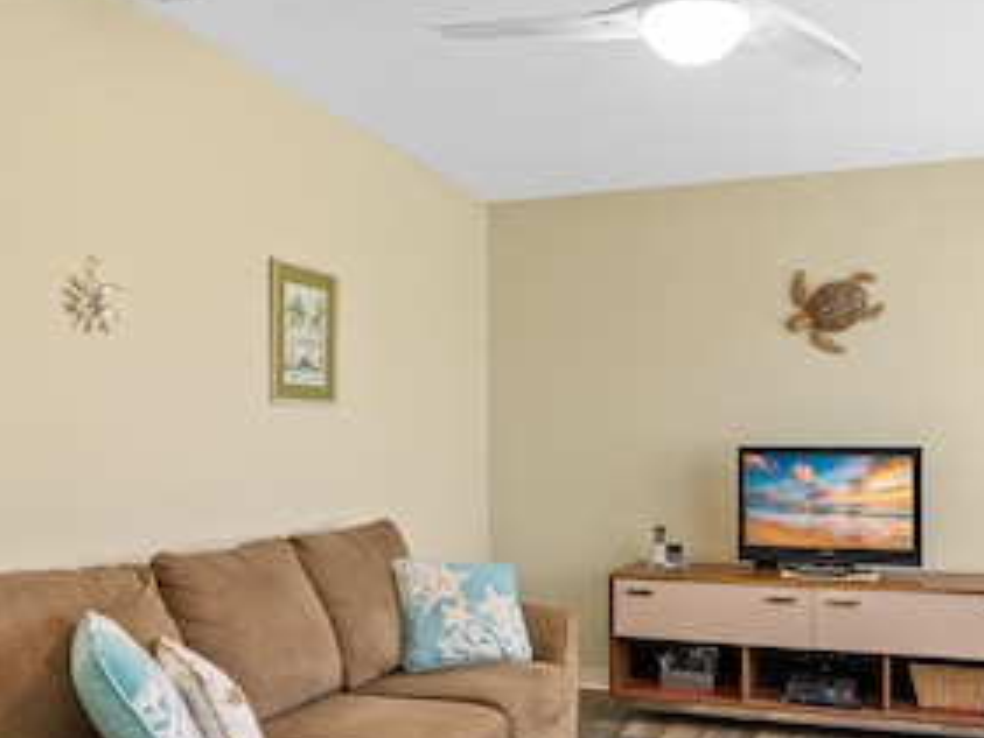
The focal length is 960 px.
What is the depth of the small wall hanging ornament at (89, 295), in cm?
280.1
